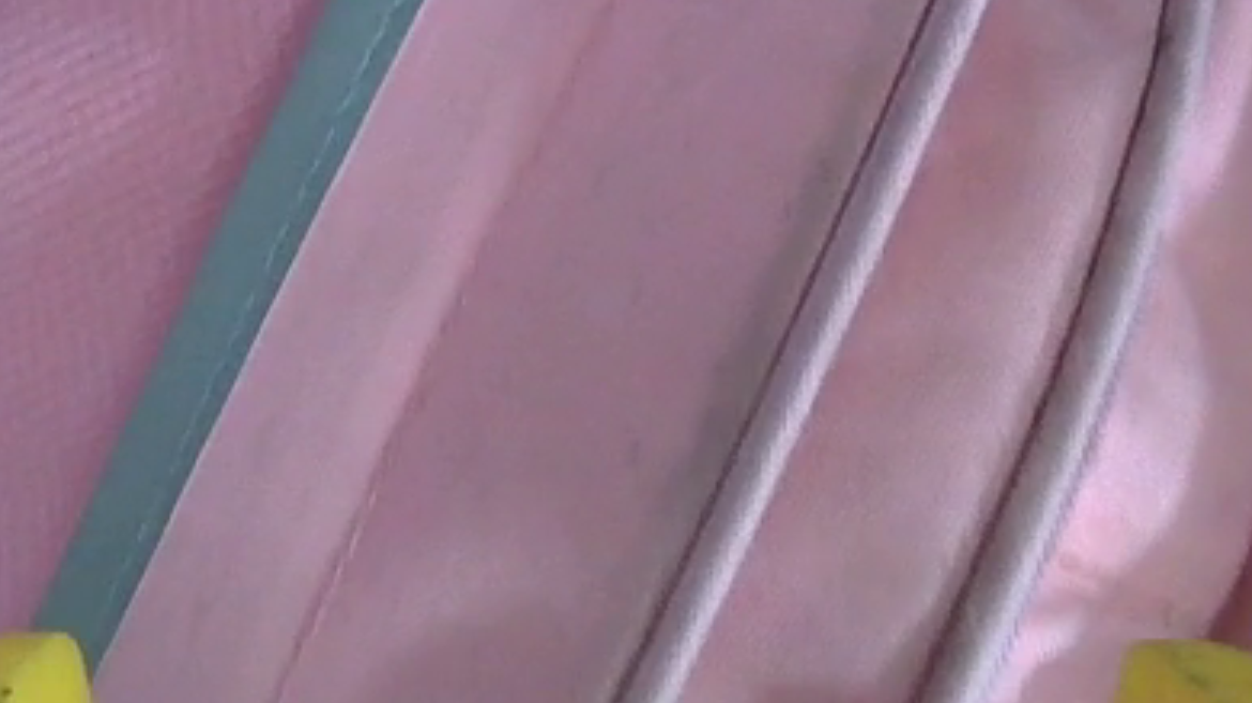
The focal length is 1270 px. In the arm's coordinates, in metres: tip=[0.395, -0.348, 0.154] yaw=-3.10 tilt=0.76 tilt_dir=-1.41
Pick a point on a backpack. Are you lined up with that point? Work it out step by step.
Backpack: at (550, 123)
Spot straight below the gripper: (626, 604)
Offset right in the image ~ -0.007 m
Offset up in the image ~ 0.047 m
Image right, in the arm's axes = (cos(yaw), sin(yaw)) = (cos(-3.10), sin(-3.10)) = (-0.999, -0.042)
Image up, in the arm's axes = (-sin(yaw), cos(yaw)) = (0.042, -0.999)
Move = offset right * image right + offset up * image up = -0.007 * (-0.999, -0.042) + 0.047 * (0.042, -0.999) = (0.009, -0.047) m
Target = tip + move = (0.395, -0.348) + (0.009, -0.047) = (0.404, -0.395) m
Distance to move = sqrt(0.009**2 + (-0.047)**2) = 0.048 m
Lined up (within 0.02 m)? 0.048 >= 0.02, so no
